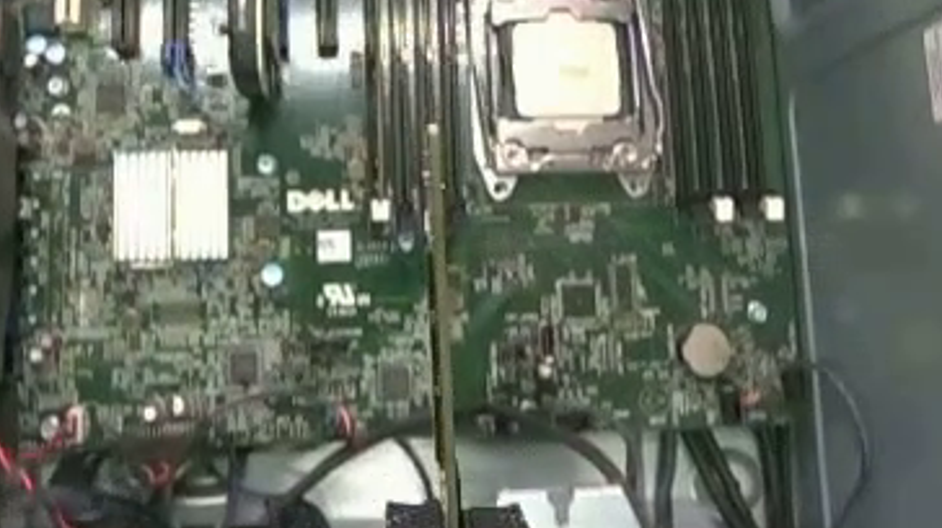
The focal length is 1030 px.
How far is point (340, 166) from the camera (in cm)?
41.1
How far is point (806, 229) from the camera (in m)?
0.410
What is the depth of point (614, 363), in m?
0.405
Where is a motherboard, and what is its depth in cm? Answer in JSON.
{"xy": [275, 50], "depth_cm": 37.3}
